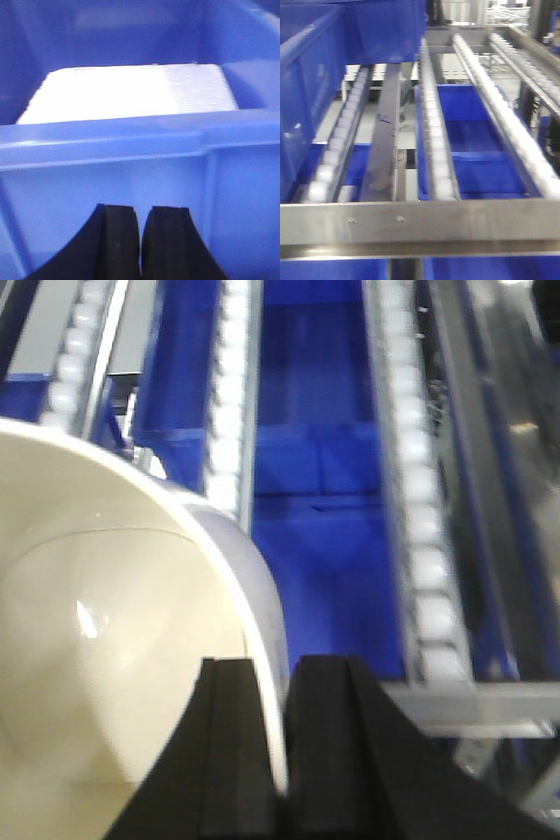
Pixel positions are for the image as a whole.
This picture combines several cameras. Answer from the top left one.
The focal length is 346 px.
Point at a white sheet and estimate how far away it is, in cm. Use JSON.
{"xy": [132, 91], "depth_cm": 43.3}
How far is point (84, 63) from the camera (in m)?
0.629
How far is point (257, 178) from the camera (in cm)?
22.1
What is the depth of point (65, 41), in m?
0.602
